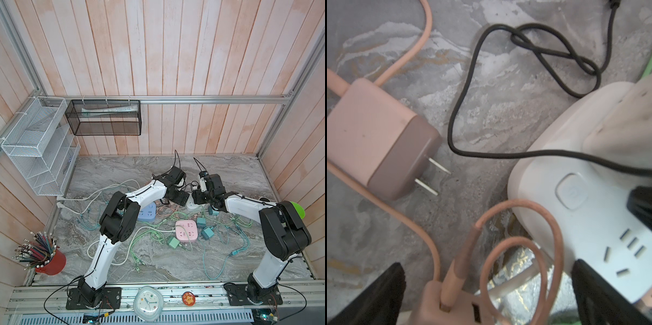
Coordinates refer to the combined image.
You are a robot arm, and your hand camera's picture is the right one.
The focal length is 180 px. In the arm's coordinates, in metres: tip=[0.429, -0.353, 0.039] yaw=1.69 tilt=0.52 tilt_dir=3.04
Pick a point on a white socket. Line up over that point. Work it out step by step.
White socket: at (584, 213)
Spot straight below the gripper: (481, 250)
Offset right in the image ~ 0.051 m
Offset up in the image ~ 0.027 m
Image right, in the arm's axes = (cos(yaw), sin(yaw)) = (cos(1.69), sin(1.69)) = (-0.119, 0.993)
Image up, in the arm's axes = (-sin(yaw), cos(yaw)) = (-0.993, -0.119)
Move = offset right * image right + offset up * image up = 0.051 * (-0.119, 0.993) + 0.027 * (-0.993, -0.119) = (-0.033, 0.047) m
Target = tip + move = (0.429, -0.353) + (-0.033, 0.047) = (0.396, -0.306) m
Distance to move = sqrt((-0.033)**2 + 0.047**2) = 0.057 m
Lined up already (within 0.02 m)? 0.057 >= 0.02, so no
